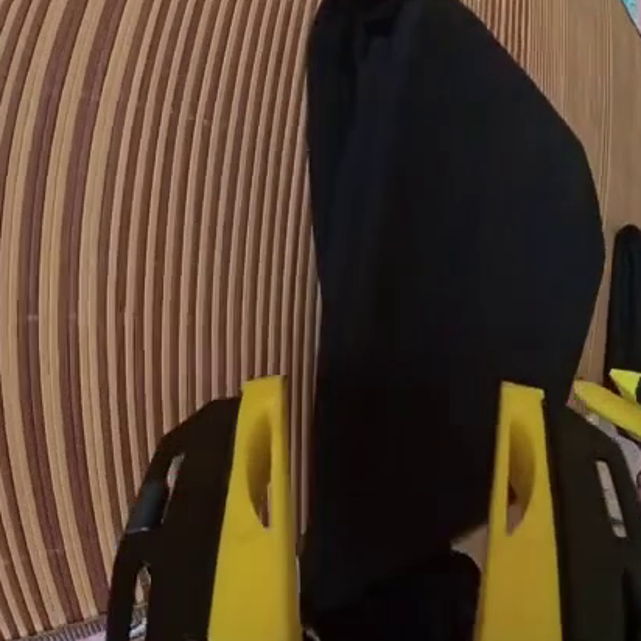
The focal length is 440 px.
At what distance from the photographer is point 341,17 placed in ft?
0.81

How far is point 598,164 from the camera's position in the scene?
54.9 centimetres

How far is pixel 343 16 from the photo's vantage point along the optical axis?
0.809ft

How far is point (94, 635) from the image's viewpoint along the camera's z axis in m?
0.20

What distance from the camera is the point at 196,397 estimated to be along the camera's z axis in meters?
0.23

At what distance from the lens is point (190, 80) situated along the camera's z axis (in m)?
0.21
